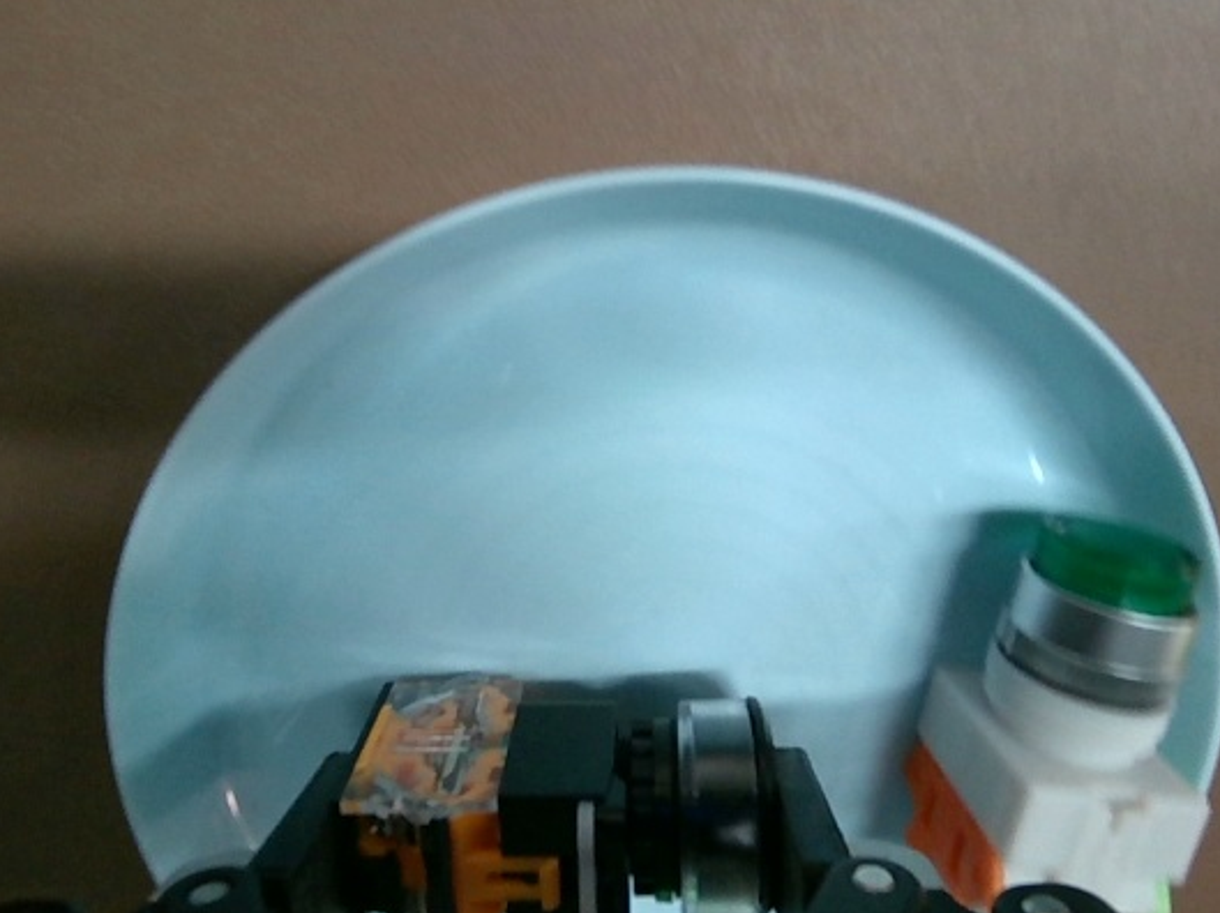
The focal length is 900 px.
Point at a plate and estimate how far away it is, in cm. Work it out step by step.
Position in the image: (667, 434)
Edges: (129, 540), (1198, 479)
Size in the image = sqrt((1198 - 129)^2 + (540 - 479)^2) = 1071 px
True size ≈ 16.5 cm
Depth = focal length * true size / size in the image = 900 * 16.5 / 1071 = 13.9 cm
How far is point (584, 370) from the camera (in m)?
0.144
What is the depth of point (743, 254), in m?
0.138
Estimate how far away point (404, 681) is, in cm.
15.7
